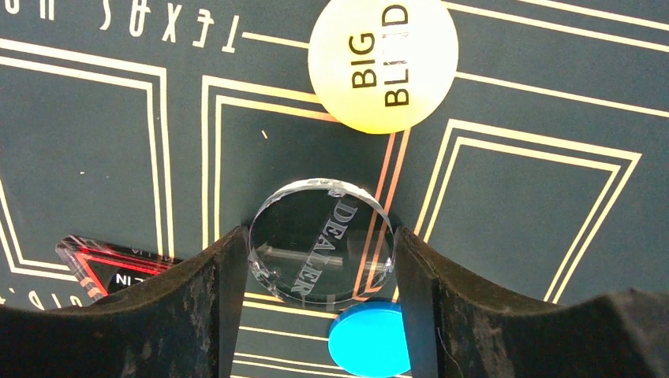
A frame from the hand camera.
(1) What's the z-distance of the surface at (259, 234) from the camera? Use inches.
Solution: 5.7 inches
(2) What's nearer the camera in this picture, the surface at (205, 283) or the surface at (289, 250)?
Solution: the surface at (205, 283)
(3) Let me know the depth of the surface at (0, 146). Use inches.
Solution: 5.3 inches
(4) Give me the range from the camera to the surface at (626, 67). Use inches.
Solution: 4.7 inches
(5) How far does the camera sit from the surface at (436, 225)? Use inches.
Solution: 5.8 inches
